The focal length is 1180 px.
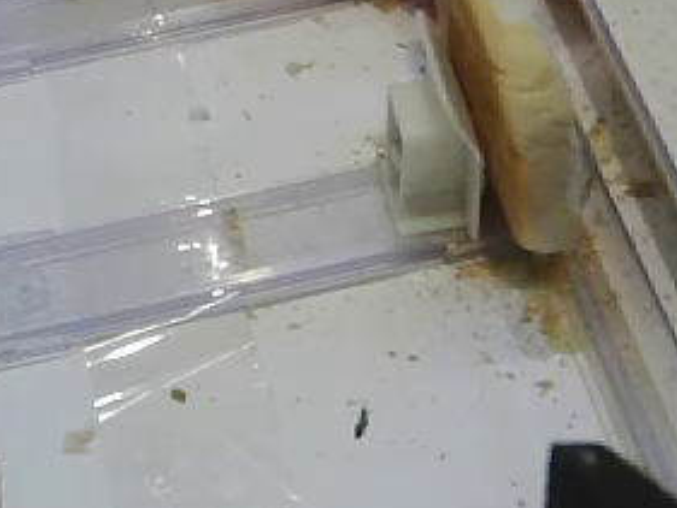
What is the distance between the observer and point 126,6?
0.368m

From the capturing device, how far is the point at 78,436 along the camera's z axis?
11.32 inches

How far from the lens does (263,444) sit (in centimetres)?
28.5

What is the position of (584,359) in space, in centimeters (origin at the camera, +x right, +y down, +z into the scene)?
(6.0, 2.6, 29.6)

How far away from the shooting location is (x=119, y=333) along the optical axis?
0.997ft

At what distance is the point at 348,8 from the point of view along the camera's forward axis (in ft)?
1.204

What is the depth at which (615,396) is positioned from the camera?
29.0 cm

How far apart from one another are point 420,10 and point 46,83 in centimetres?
11.7

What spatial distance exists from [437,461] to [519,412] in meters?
0.024

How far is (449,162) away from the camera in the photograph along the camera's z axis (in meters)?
0.286

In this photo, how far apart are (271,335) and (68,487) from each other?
0.063 meters

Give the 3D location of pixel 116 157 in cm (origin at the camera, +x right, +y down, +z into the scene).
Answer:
(-6.4, -2.8, 33.6)

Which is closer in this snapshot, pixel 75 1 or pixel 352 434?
pixel 352 434

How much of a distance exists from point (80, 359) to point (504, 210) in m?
0.114

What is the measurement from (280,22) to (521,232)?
4.75 inches

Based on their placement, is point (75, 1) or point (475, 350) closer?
point (475, 350)

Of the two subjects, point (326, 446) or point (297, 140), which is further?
point (297, 140)

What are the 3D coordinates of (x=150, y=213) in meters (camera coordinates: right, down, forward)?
(-0.052, -0.011, 0.324)

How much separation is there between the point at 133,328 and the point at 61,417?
0.030 m

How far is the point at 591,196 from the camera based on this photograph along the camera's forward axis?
1.023ft

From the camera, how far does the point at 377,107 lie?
1.130 ft
